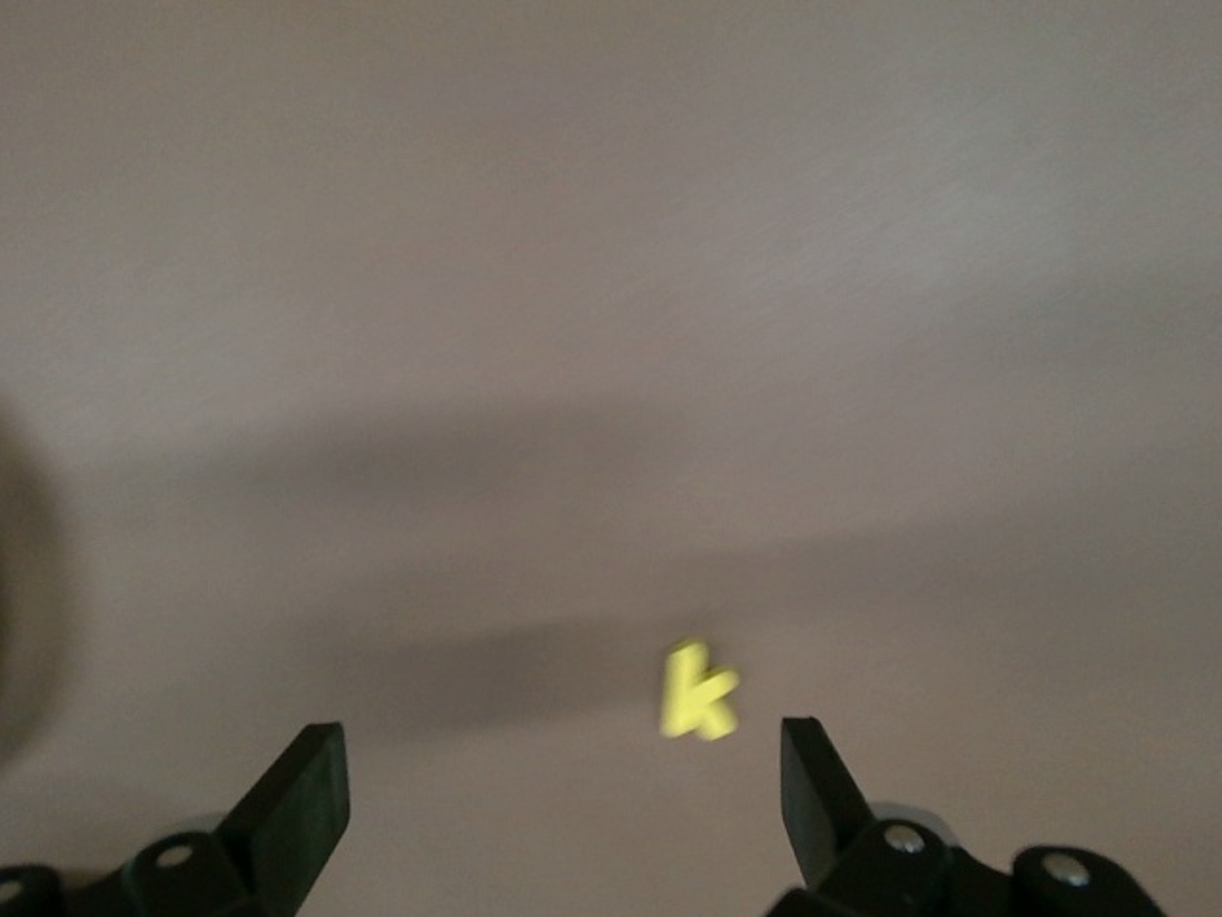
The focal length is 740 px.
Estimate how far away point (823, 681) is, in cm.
27.1
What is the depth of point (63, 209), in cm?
24.6
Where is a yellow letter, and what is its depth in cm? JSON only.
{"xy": [701, 692], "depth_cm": 26.9}
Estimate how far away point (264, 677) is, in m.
0.273
